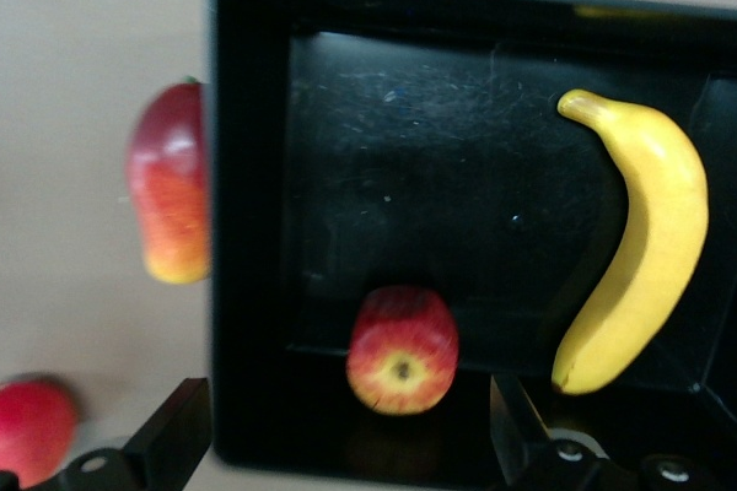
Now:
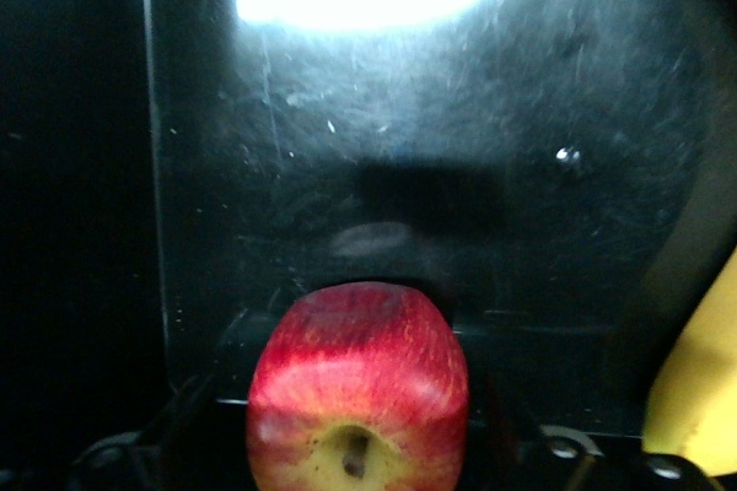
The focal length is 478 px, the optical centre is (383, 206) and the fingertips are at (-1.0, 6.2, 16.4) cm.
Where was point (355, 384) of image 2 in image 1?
[406, 336]
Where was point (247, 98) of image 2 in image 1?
[340, 181]
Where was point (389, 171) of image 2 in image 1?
[418, 223]
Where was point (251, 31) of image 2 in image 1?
[345, 146]
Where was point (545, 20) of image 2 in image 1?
[507, 149]
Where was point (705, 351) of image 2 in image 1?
[583, 326]
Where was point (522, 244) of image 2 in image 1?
[490, 265]
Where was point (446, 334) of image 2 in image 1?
[448, 313]
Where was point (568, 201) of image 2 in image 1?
[516, 243]
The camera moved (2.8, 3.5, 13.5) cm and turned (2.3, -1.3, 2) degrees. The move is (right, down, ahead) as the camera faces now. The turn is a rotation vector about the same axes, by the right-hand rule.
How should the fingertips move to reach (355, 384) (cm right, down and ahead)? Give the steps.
In image 1: (406, 336)
Lens distortion: small
With the camera's turn undone = (406, 336) rotated by (-2.3, 1.3, -2) degrees = (422, 356)
Parallax in x = 422 − 355 = 67 px
Pixels from centre = 422 − 383 = 39 px
Depth = (focal length × move right − pixels from centre × move ahead) / parallax = (478 × 2.8 − 39 × 13.5) / 67 = (1338.4 − 526.5) / 67 = 811.9 / 67 = 12.1 cm
Right of the camera = (x − centre x) × depth / focal length = (355 − 383) × 12.1 / 478 = -0.7 cm
Down from the camera = (y − centre y) × depth / focal length = (384 − 206) × 12.1 / 478 = 4.5 cm
Offset = (right, down, depth) − fingertips = (-0.7, 4.5, 12.1) − (-1.0, 6.2, 16.4) = (0.3, -1.7, -4.3) cm
Between the fingers? no
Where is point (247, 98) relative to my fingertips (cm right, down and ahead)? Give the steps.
In image 1: (340, 181)
Lens distortion: small
With the camera's turn undone = (340, 181) rotated by (-2.3, 1.3, -2) degrees = (350, 202)
Parallax in y = 202 − 98 = 104 px
Pixels from centre = 202 − 206 = -4 px
Depth = (focal length × move down − pixels from centre × move ahead) / parallax = (478 × 3.5 − (-4) × 13.5) / 104 = (1673 − (-54)) / 104 = 1727 / 104 = 16.6 cm
Right of the camera = (x − centre x) × depth / focal length = (247 − 383) × 16.6 / 478 = -4.7 cm
Down from the camera = (y − centre y) × depth / focal length = (98 − 206) × 16.6 / 478 = -3.8 cm
Offset = (right, down, depth) − fingertips = (-4.7, -3.8, 16.6) − (-1.0, 6.2, 16.4) = (-3.7, -10.0, 0.2) cm
Between the fingers? no
